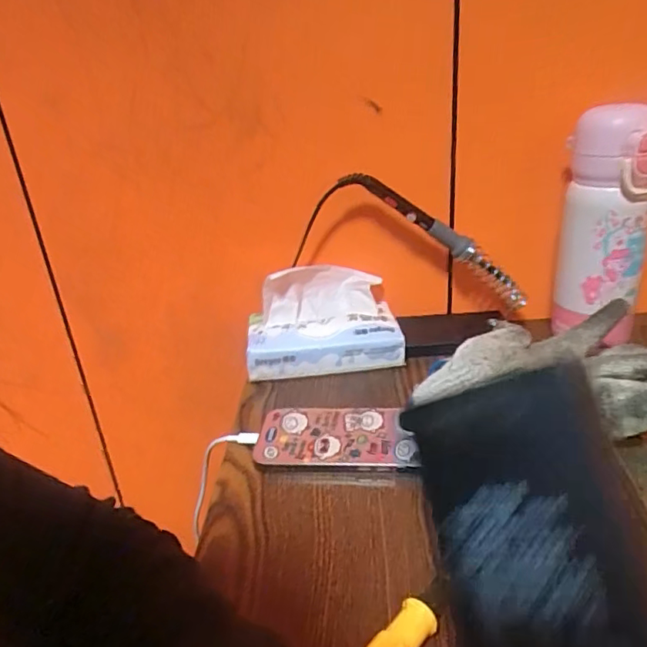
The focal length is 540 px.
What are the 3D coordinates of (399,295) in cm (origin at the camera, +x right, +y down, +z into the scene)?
(9.1, -3.4, 65.5)

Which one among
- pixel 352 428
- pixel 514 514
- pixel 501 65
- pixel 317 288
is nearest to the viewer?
pixel 514 514

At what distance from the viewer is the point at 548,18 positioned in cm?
27.9

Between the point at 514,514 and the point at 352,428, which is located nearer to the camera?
the point at 514,514

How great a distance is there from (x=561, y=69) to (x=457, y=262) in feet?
0.664

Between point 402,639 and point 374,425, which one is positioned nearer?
point 402,639

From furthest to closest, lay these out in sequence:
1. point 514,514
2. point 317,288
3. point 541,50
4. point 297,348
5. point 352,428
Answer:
1. point 317,288
2. point 297,348
3. point 352,428
4. point 541,50
5. point 514,514

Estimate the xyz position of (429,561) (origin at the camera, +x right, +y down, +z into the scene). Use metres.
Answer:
(0.063, 0.143, 0.326)

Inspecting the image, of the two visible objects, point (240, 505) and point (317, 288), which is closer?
point (240, 505)

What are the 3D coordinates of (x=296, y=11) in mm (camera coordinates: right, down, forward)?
(-16, -187, 326)

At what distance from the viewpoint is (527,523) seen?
0.372ft

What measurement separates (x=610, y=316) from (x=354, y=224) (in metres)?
0.258

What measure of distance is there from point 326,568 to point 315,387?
0.695 ft

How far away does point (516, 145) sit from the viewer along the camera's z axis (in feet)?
1.735

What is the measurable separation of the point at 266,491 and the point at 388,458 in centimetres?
9.4

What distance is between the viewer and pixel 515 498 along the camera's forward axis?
0.116 meters

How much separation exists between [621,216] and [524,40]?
190 mm

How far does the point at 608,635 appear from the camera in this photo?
0.103 meters

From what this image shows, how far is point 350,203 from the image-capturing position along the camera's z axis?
0.535 meters

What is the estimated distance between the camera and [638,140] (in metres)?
0.401

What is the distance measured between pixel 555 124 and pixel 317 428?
32.8cm

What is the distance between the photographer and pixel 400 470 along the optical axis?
1.293 feet

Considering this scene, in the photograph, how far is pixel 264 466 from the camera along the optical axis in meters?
0.419
